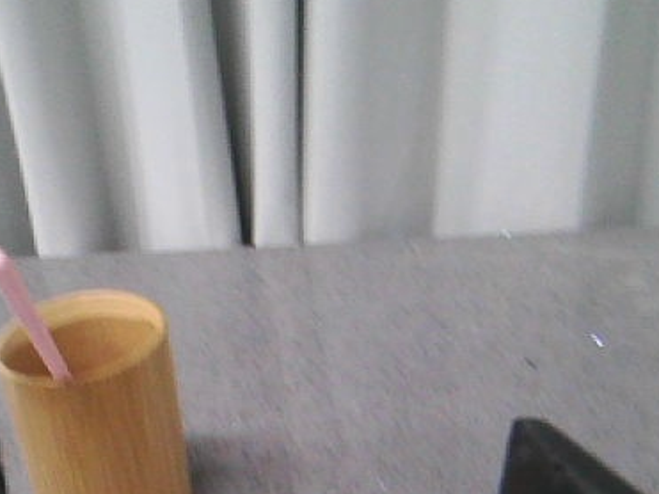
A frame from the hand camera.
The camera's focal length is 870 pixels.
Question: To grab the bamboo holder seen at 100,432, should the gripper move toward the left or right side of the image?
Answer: left

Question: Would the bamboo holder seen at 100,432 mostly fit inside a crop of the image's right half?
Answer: no

